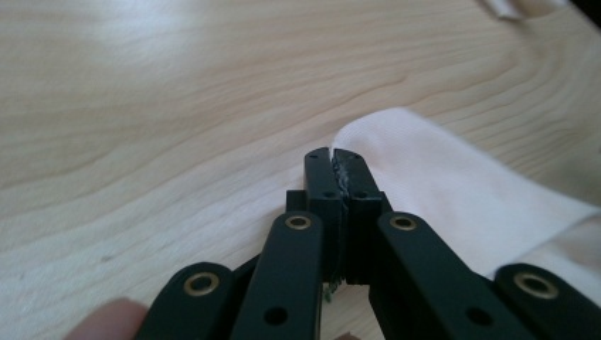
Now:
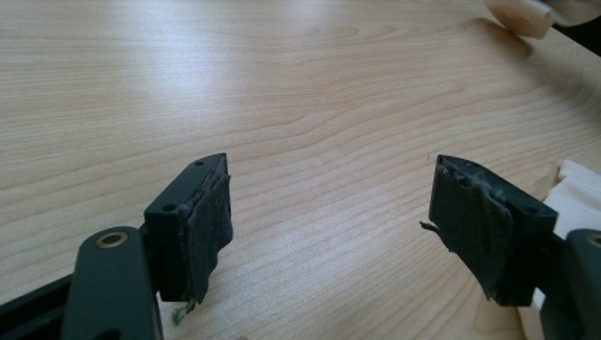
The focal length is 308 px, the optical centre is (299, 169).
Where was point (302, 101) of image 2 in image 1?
[114, 120]
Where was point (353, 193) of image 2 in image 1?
hidden
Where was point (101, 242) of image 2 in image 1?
on the gripper
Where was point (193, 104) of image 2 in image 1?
out of view
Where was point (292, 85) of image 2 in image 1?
[106, 88]
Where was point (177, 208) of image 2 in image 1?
on the gripper
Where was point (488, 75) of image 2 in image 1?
[446, 53]
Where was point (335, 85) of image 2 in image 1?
[190, 83]
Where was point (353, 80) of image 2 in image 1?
[228, 70]
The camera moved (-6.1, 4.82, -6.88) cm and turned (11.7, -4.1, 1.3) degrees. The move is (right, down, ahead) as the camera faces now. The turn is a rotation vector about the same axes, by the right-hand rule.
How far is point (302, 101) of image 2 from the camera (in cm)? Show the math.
Same point in image 1: (114, 120)
Lens distortion: small
Without the rotation = (114, 120) rotated by (-11.7, 4.1, -1.3) degrees = (144, 188)
Parallax in x = 144 - 302 = -158 px
Pixels from centre = 144 - 299 = -155 px
Depth = (focal length * move right - pixels from centre * move ahead) / parallax = (308 * (-6.1) - (-155) * (-6.88)) / (-158) = (-1878.8 - 1066.4) / (-158) = -2945.2 / (-158) = 18.6 cm
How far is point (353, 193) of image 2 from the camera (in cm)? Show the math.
Same point in image 1: hidden, so can't triangulate
Depth ~ 14.9 cm
